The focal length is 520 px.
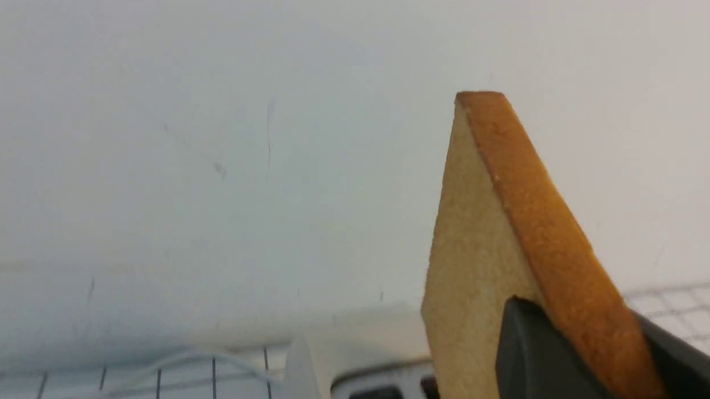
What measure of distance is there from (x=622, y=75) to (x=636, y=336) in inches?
18.40

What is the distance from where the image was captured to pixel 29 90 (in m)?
0.37

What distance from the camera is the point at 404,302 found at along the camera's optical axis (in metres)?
0.57

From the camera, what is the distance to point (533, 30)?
44.3 centimetres

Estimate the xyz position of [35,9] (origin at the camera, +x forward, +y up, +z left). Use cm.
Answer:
(34.7, 12.6, 21.2)

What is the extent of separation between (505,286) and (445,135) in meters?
0.36

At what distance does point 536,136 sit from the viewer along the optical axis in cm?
50.3

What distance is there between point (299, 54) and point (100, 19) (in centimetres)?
14.0

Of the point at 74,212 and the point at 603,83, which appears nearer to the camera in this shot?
the point at 74,212

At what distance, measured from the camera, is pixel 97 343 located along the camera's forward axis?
0.50m

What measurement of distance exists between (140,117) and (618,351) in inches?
15.15

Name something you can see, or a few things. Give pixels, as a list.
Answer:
- slice (476, 251)

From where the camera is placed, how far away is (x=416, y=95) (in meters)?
0.45

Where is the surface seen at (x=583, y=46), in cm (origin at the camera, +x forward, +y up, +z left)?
(46.3, 13.6, -20.3)

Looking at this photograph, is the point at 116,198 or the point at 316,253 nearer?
the point at 116,198

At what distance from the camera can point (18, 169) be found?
399mm

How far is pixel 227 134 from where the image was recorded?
0.42m

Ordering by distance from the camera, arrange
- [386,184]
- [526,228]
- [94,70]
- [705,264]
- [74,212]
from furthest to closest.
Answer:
1. [705,264]
2. [386,184]
3. [74,212]
4. [94,70]
5. [526,228]
